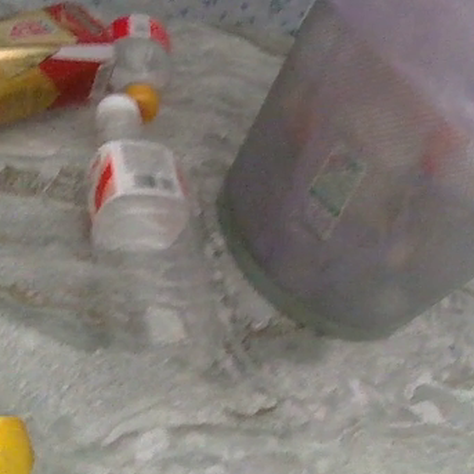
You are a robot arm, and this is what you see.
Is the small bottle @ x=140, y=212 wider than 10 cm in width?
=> no
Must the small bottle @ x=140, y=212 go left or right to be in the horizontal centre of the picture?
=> right
